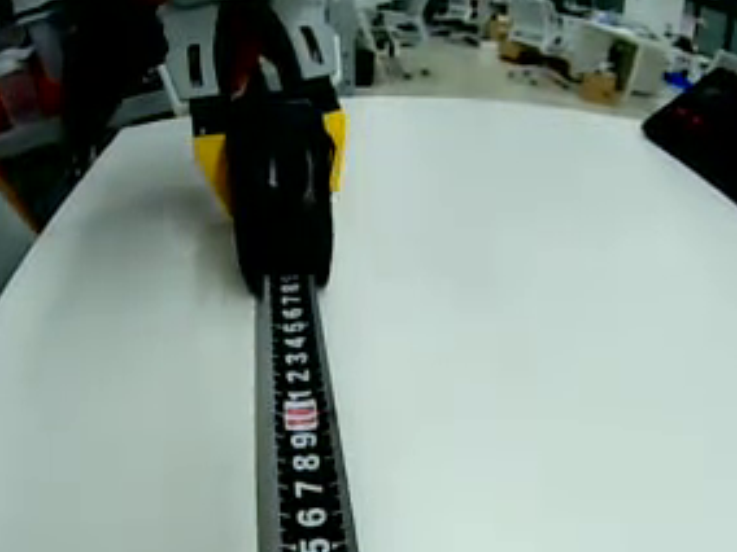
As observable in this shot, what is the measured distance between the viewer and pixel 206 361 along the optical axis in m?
0.21

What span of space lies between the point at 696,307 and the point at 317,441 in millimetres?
228

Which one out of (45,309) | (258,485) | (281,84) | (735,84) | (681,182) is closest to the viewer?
(258,485)

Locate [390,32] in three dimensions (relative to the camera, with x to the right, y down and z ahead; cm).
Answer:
(21.5, -221.2, 457.8)

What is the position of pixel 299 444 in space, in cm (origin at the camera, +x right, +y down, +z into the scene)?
(-2.1, 5.2, 16.4)

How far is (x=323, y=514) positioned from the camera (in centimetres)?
14.2

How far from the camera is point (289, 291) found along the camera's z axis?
23.4cm

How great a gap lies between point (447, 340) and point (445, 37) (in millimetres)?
5350

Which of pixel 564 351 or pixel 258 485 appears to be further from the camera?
pixel 564 351

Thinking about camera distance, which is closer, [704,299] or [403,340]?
[403,340]

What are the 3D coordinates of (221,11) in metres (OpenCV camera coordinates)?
(-0.077, -0.156, 0.281)

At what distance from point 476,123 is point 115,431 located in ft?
1.45

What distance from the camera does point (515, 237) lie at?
313 millimetres

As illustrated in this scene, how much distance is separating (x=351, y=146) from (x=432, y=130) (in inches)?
3.42

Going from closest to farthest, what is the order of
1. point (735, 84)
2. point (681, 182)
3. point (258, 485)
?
point (258, 485), point (681, 182), point (735, 84)

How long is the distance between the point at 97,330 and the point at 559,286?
226 millimetres

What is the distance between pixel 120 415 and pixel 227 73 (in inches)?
7.66

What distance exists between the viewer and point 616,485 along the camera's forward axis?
6.58 inches

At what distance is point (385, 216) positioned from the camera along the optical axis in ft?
1.07

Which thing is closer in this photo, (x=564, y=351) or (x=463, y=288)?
(x=564, y=351)

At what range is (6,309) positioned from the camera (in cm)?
25.4

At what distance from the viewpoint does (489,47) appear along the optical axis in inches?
184.89

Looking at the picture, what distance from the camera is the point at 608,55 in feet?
11.96
